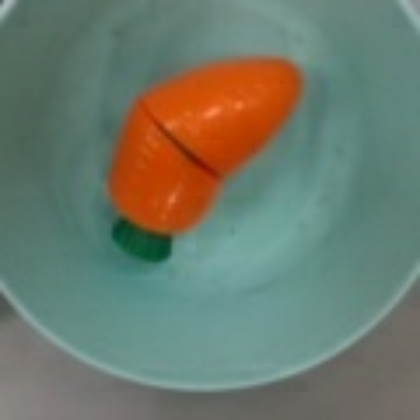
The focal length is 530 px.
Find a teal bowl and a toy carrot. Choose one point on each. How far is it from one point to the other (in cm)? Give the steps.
Teal bowl: pixel (309, 250), depth ≈ 18.7 cm
Toy carrot: pixel (180, 145), depth ≈ 14.8 cm
Offset in the image plane ≈ 5.3 cm
Depth offset = 18.7 − 14.8 = 3.9 cm
Straight-line distance = √(offset in the image plane² + depth offset²) = √(5.3² + 3.9²) = 6.6 cm
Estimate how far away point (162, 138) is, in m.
0.15
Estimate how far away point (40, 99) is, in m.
0.17
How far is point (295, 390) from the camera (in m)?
0.22
